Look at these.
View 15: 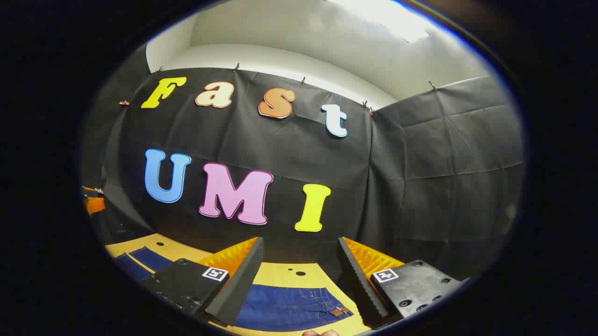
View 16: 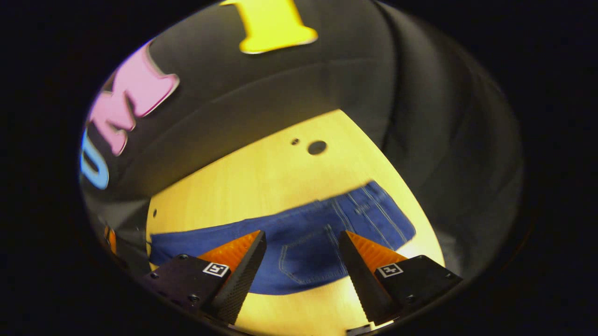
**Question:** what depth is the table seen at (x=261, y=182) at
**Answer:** 30.9 centimetres.

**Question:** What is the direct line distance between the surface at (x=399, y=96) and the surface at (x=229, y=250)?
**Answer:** 63.8 centimetres.

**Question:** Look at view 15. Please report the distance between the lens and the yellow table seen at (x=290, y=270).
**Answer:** 63.8 centimetres.

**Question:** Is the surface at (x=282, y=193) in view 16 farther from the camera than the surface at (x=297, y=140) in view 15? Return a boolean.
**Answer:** False

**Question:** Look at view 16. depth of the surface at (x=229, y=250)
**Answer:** 9.1 centimetres.

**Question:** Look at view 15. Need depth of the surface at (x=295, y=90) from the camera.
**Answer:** 81.5 centimetres.

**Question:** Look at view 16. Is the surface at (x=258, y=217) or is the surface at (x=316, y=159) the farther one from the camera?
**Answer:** The surface at (x=316, y=159).

